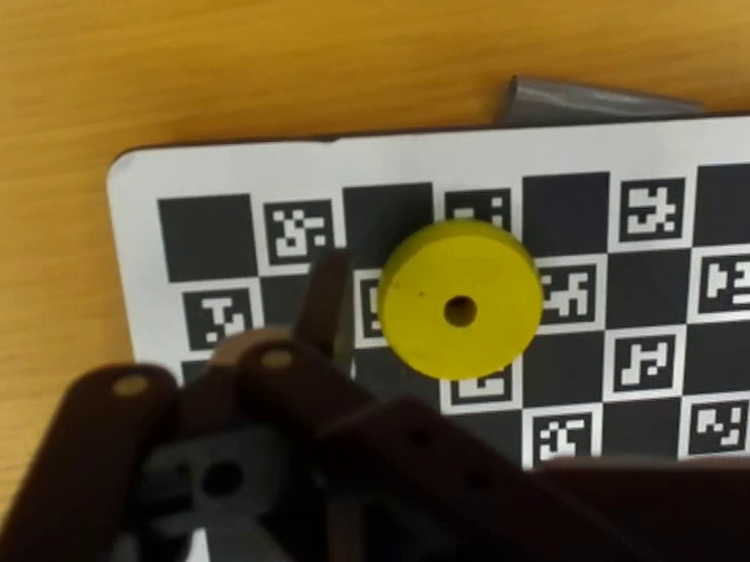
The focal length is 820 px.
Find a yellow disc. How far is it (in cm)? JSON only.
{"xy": [464, 275], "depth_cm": 17.8}
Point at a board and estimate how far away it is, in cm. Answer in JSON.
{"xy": [648, 287], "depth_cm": 19.3}
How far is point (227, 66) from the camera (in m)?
0.192
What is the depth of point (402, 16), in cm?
19.2
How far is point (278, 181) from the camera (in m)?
0.179
